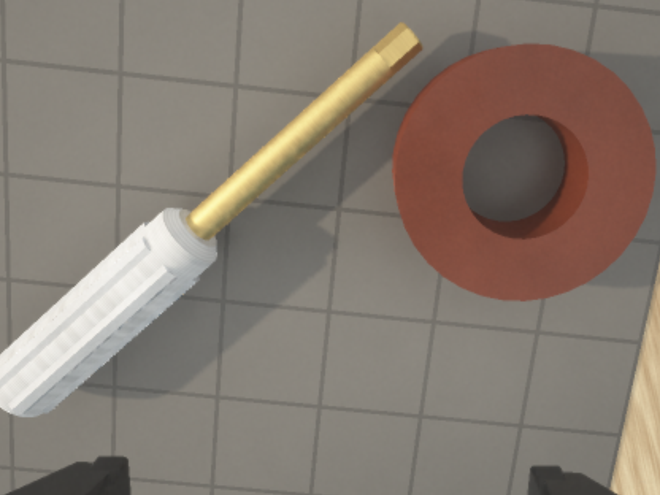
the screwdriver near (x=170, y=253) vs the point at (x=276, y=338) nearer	the screwdriver near (x=170, y=253)
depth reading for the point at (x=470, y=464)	0.192 m
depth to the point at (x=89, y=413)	0.195 m
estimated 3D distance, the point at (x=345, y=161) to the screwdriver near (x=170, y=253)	0.053 m
